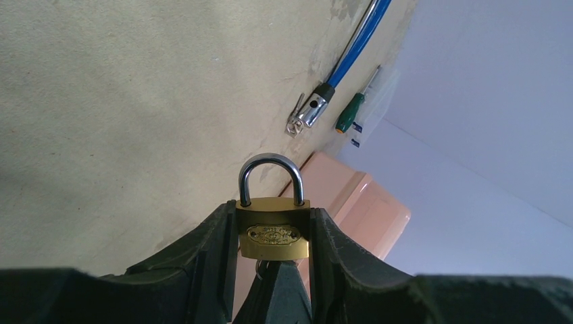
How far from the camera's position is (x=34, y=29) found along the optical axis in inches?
4.26

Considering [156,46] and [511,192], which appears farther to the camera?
[511,192]

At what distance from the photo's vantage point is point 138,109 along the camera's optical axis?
0.554 feet

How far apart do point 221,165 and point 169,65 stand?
0.456 ft

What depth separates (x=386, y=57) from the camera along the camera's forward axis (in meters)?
0.60

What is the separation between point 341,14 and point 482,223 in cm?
71.3

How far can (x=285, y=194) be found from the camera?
0.55 meters

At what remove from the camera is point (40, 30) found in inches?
4.35

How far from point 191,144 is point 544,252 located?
90.6 cm

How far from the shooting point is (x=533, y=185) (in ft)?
2.37

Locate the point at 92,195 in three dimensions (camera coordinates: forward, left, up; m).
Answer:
(0.178, 0.123, -0.019)

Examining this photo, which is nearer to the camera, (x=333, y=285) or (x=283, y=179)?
(x=333, y=285)

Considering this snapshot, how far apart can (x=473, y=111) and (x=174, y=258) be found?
0.76 m

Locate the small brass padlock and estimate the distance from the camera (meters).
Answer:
(272,235), 0.133 meters

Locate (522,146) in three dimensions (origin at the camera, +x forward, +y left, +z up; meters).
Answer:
(0.654, -0.528, 0.040)

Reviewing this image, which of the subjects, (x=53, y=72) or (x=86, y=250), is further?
(x=86, y=250)

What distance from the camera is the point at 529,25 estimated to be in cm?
47.2

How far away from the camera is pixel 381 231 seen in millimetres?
496
